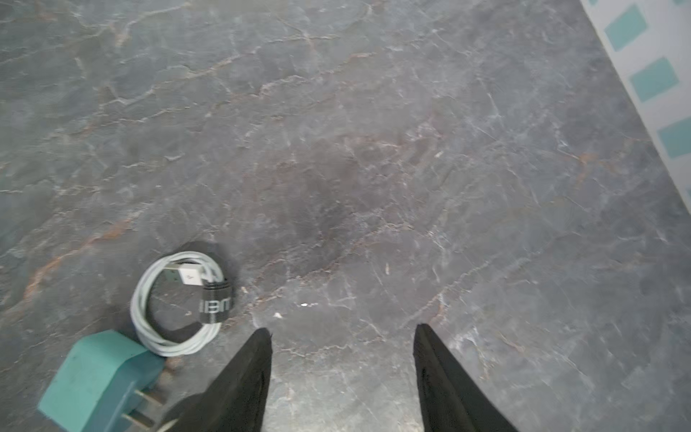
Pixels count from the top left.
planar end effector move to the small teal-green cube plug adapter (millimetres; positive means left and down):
[140, 61]
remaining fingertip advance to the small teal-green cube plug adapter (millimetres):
15
